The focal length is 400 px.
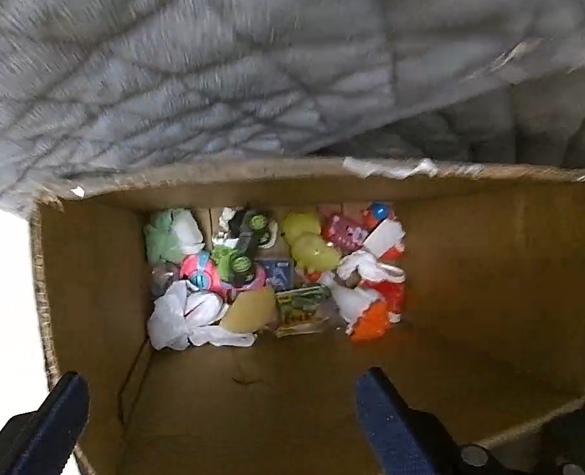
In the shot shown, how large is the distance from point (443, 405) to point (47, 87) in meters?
0.37

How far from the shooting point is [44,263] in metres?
0.17

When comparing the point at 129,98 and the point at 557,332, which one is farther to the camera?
the point at 557,332

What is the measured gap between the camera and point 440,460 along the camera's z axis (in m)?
0.07

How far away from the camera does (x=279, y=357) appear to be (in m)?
0.45

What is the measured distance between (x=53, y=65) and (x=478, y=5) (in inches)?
5.41

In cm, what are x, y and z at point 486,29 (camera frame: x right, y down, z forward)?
(6.0, -6.2, 9.6)

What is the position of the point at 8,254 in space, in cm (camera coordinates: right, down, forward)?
(-42.0, 1.7, 48.1)

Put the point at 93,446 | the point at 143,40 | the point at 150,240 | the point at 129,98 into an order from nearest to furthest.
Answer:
the point at 143,40, the point at 129,98, the point at 93,446, the point at 150,240

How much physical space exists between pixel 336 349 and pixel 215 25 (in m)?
0.42

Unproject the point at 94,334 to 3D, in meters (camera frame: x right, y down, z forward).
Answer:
(-0.132, 0.064, 0.236)

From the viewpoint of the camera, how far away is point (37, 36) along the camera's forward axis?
9.3 centimetres

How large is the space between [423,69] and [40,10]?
12.6 centimetres

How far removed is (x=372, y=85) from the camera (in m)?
0.15

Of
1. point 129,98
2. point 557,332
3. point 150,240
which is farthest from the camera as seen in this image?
point 150,240

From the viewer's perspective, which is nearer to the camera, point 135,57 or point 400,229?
point 135,57

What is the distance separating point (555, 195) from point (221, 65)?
0.30 m

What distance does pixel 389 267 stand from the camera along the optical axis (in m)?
0.55

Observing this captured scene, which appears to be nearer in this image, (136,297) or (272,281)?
(136,297)

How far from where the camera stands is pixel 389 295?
55.4 cm

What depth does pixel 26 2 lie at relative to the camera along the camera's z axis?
0.08 meters

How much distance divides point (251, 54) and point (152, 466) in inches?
10.30

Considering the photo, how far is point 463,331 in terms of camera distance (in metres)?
0.44
